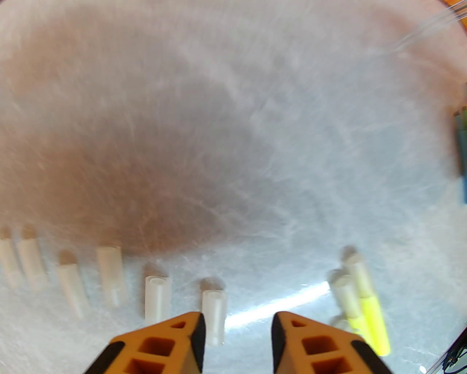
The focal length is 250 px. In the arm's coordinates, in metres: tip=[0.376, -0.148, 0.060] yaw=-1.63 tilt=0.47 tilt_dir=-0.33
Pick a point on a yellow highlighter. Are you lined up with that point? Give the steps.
Yellow highlighter: pixel (354, 263)
Spot straight below the gripper: (207, 270)
Error right in the image ≈ 0.108 m
Error up in the image ≈ -0.005 m, ignoring height (the point only appears above the landing spot because of the viewpoint)
Image right, in the arm's axes = (cos(yaw), sin(yaw)) = (cos(-1.63), sin(-1.63)) = (-0.059, -0.998)
Image up, in the arm's axes = (-sin(yaw), cos(yaw)) = (0.998, -0.059)
Move = error right × image right + error up × image up = 0.108 × (-0.059, -0.998) + (-0.005) × (0.998, -0.059) = (-0.011, -0.107) m
Target = tip + move = (0.376, -0.148) + (-0.011, -0.107) = (0.365, -0.255) m
Distance to move = √((-0.011)² + (-0.107)²) = 0.108 m
Lined up (within 0.02 m)? 0.108 ≥ 0.02, so no
